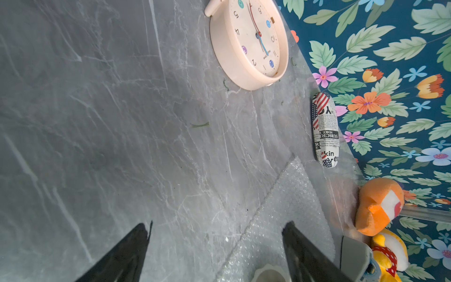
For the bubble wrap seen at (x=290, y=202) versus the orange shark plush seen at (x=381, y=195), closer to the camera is the bubble wrap.
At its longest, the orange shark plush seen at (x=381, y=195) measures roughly 16 centimeters.
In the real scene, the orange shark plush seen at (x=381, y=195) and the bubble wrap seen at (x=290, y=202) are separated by 40 centimeters, point to point.
